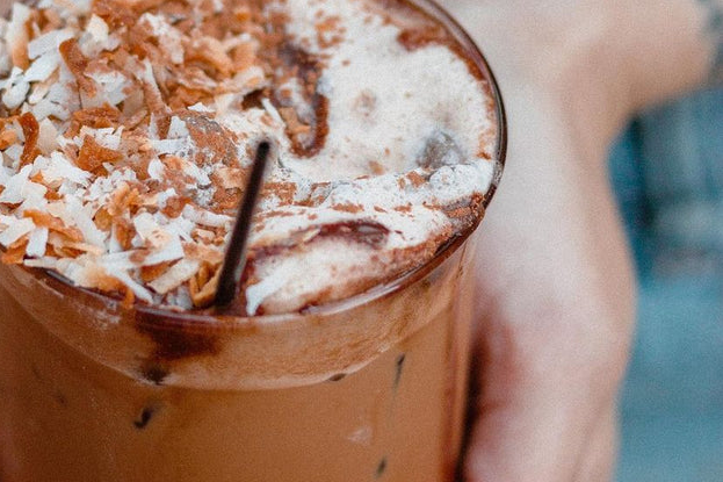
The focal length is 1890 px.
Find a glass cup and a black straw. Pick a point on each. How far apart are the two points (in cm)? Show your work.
Glass cup: at (223, 446), depth ~ 28.8 cm
Black straw: at (240, 231), depth ~ 25.9 cm
Offset across the image ~ 3.4 cm
Depth offset = 28.8 - 25.9 = 2.9 cm
Straight-line distance = sqrt(offset across the image**2 + depth offset**2) = sqrt(3.4**2 + 2.9**2) = 4.5 cm
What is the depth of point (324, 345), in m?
0.275
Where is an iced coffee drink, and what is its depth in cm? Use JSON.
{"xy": [138, 346], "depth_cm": 27.3}
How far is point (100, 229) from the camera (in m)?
0.274
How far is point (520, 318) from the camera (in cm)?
34.8
